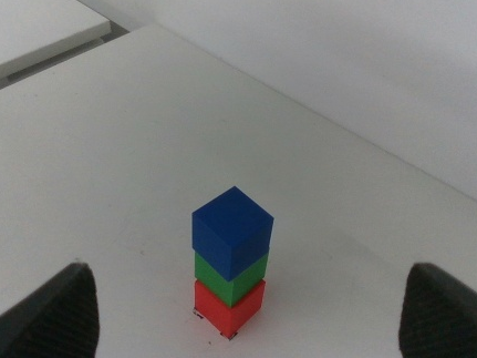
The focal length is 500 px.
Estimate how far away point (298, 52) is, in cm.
72.3
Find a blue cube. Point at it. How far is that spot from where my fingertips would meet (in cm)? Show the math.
Where the fingertips would meet: at (251, 301), depth ≈ 11.9 cm
Blue cube: at (231, 223), depth ≈ 41.1 cm
Forward = object depth - fingertip depth = 41.1 - 11.9 = 29.2 cm
Right of the fingertips ≈ 0.0 cm
Down from the fingertips ≈ 1.4 cm
Total distance = √(forward² + right² + down²) = √(29.2² + 0.0² + 1.4²) = 29.2 cm
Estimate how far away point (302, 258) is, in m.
0.572
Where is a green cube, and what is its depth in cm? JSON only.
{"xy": [231, 289], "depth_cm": 44.4}
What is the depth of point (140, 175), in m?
0.644
